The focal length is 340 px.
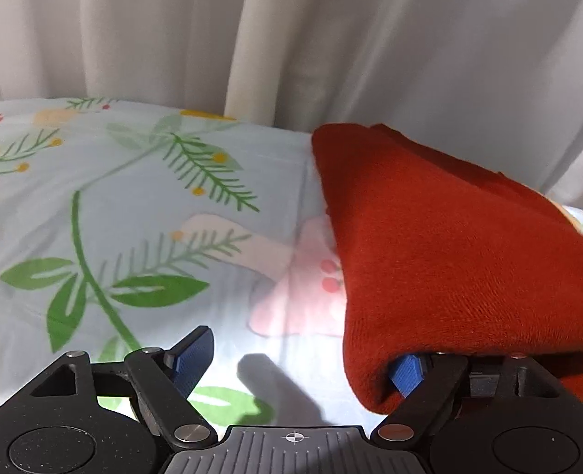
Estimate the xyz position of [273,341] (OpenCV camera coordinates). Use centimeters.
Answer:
(-1.1, 5.9, 18.9)

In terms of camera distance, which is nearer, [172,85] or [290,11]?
[290,11]

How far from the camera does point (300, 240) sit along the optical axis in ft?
0.810

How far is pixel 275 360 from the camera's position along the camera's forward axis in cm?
18.1

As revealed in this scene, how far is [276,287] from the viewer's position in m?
0.216

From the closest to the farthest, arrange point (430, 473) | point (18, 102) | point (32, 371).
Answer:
point (430, 473)
point (32, 371)
point (18, 102)

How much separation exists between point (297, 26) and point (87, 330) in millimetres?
328

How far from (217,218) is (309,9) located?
9.39 inches

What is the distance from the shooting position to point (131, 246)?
0.709ft

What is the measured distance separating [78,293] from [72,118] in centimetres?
22.7

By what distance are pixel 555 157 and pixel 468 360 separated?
1.545 feet

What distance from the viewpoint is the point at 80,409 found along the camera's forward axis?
0.060 metres

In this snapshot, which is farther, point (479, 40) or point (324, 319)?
point (479, 40)

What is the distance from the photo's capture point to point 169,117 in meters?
0.317

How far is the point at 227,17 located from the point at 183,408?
35.7cm

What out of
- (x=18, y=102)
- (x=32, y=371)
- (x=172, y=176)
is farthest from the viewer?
(x=18, y=102)

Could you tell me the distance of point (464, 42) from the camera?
1.004 ft

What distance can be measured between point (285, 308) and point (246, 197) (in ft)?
0.333

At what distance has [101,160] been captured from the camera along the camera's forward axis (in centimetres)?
26.7

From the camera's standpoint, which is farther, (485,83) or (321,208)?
(485,83)

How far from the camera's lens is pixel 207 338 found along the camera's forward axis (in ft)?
0.414

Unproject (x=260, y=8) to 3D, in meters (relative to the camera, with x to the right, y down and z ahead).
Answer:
(-0.029, -0.215, 0.270)

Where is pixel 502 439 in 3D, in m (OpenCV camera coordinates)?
(0.043, 0.040, 0.050)
